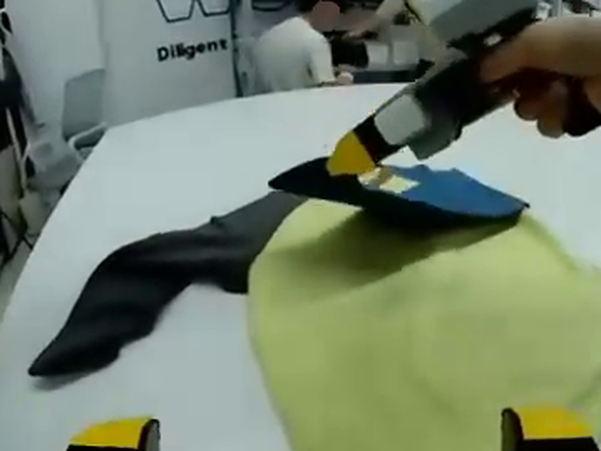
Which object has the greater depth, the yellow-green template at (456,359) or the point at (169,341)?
I think the point at (169,341).

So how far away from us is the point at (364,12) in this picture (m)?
Roughly 2.613 metres from the viewpoint.

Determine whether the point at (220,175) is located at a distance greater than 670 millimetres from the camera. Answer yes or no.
No.

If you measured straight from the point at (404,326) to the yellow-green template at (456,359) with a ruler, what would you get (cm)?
About 4.8 centimetres apart.

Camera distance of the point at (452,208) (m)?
I'd say 0.393 metres.

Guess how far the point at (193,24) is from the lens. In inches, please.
I'd estimate 88.6 inches.

